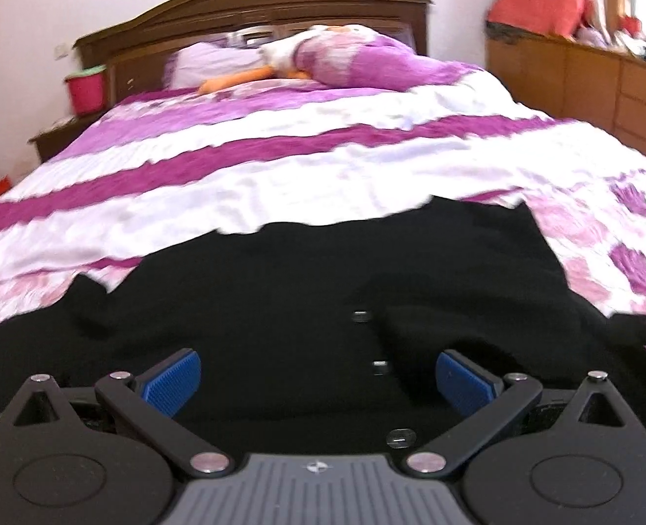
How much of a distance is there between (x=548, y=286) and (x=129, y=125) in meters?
1.34

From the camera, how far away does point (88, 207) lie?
1.690 ft

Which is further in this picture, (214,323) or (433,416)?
(214,323)

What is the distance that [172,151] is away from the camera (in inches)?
28.34

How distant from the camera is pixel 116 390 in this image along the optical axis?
0.08 metres

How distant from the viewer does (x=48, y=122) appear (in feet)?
5.65

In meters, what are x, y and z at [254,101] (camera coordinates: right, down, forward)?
(-0.218, -0.511, 1.077)

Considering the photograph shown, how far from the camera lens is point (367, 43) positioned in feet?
3.42

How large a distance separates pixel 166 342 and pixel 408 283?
0.663 ft

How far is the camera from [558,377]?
202mm

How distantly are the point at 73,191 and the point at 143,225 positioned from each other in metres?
0.35

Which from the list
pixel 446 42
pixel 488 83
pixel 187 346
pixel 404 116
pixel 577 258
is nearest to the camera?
pixel 187 346

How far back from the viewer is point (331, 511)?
48 millimetres

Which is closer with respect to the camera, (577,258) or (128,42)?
(577,258)

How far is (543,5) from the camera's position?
1499 mm

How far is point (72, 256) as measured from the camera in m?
0.39

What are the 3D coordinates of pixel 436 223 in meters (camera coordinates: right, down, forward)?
(0.124, -0.042, 0.387)

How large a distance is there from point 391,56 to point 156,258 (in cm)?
99.1

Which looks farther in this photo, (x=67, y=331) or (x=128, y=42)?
(x=128, y=42)

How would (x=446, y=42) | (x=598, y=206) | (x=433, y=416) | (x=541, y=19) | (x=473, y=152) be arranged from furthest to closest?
(x=446, y=42)
(x=541, y=19)
(x=473, y=152)
(x=598, y=206)
(x=433, y=416)

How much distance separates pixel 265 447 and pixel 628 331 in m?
0.29

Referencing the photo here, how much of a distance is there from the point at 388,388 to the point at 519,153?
50.4cm

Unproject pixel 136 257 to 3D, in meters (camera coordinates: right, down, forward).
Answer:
(-0.212, -0.007, 0.381)
